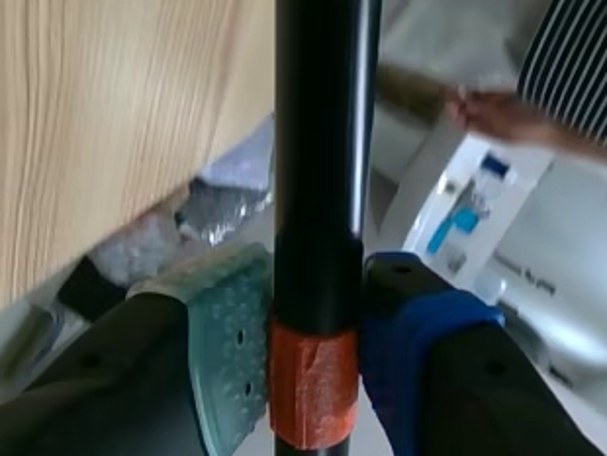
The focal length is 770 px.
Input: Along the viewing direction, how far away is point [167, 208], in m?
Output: 1.88 meters.
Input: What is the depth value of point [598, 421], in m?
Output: Looks like 2.12 meters.
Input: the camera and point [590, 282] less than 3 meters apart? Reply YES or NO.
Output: YES.
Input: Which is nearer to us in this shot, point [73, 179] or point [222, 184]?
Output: Point [73, 179].
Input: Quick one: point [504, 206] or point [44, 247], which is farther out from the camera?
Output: Point [504, 206] is the farther one.
